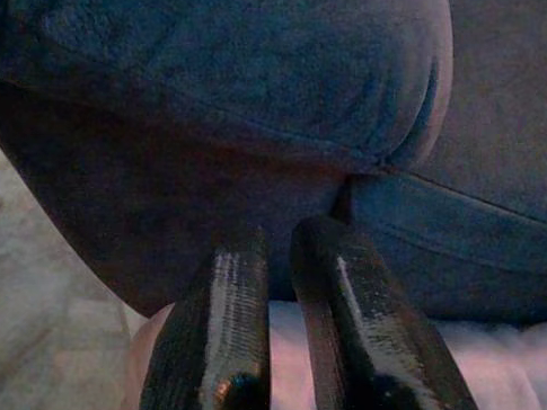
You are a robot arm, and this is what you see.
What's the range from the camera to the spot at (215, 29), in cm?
It's roughly 15.8 centimetres from the lens.
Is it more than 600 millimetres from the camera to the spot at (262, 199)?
Nope
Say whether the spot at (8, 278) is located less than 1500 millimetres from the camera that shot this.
Yep
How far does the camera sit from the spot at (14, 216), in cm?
Approximately 68.8 centimetres.
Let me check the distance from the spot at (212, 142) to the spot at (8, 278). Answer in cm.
About 57.5 centimetres apart.
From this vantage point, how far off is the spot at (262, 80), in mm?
It's 171 millimetres away.
